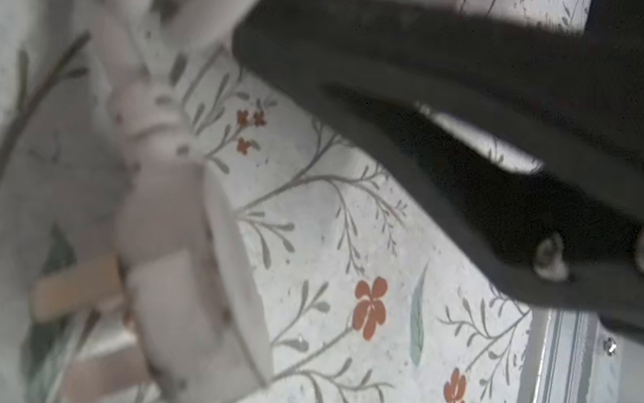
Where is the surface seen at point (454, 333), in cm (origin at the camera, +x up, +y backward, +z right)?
(-4.3, -18.0, 4.3)

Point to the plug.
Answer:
(186, 287)

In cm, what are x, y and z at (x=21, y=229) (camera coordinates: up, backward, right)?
(-0.4, -7.2, -4.7)

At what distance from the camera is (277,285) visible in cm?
11.3

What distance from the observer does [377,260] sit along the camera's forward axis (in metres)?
0.144

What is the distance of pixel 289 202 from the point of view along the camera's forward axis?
4.61 inches

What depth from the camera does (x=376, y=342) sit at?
0.471 ft

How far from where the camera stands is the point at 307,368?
121 millimetres

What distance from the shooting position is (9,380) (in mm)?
71

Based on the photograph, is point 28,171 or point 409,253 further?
point 409,253

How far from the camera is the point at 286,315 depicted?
0.115 m

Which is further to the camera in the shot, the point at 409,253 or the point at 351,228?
the point at 409,253

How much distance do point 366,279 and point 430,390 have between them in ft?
0.168

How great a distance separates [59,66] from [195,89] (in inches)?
1.03

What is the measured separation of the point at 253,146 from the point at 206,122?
1.3 centimetres

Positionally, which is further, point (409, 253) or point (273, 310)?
point (409, 253)

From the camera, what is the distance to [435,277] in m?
0.170
